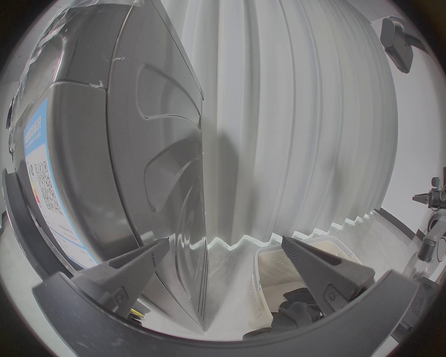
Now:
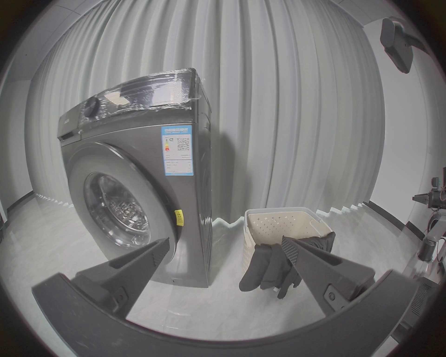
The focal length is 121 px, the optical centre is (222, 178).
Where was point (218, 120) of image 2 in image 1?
[216, 116]
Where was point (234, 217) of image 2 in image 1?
[237, 237]
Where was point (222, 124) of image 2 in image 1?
[221, 121]
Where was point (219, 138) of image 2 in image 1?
[217, 138]
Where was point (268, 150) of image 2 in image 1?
[283, 155]
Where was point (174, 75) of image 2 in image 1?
out of view
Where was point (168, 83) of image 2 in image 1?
out of view
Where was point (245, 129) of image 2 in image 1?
[252, 125]
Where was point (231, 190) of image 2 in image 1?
[232, 208]
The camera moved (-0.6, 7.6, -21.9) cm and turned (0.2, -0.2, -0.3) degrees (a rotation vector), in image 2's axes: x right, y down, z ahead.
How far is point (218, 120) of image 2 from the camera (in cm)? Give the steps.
In image 1: (216, 116)
Lens distortion: too large to triangulate
Estimated depth ≈ 75.6 cm
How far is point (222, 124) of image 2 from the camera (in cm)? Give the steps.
In image 1: (221, 121)
Lens distortion: small
Without the rotation = (221, 121) rotated by (-0.2, 0.2, 0.3) degrees = (222, 122)
Shift in y = 122 - 124 = -2 px, too small to triangulate
Estimated depth ≈ 76.0 cm
